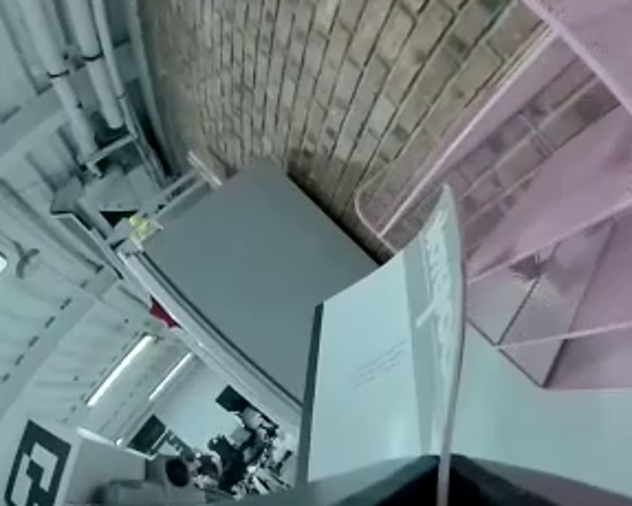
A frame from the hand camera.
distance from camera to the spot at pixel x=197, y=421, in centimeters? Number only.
613.3

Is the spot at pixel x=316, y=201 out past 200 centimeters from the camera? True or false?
false

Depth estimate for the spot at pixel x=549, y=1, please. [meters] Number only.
0.096

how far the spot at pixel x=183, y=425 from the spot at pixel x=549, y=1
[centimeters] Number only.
730.2

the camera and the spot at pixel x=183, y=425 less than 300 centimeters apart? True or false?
false

